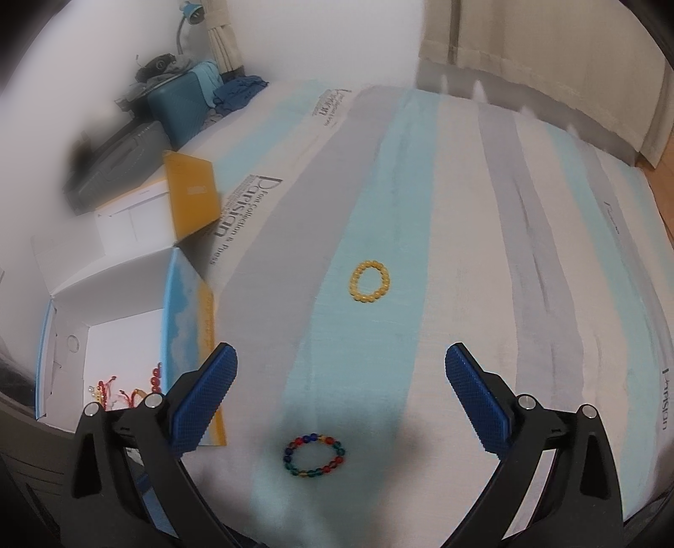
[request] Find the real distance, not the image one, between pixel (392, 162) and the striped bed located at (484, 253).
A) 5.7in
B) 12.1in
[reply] B
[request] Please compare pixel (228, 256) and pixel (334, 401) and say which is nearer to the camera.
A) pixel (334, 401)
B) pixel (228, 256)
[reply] A
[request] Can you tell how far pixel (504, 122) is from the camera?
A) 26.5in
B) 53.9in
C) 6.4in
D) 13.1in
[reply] A
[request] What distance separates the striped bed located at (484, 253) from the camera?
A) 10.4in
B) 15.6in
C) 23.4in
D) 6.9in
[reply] B
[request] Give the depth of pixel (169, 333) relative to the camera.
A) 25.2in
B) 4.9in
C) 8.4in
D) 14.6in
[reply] C
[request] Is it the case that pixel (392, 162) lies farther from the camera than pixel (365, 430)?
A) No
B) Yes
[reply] B
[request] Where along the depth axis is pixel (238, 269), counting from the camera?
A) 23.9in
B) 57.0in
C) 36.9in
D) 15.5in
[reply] D
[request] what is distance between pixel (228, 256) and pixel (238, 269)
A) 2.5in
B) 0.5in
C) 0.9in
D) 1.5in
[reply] D
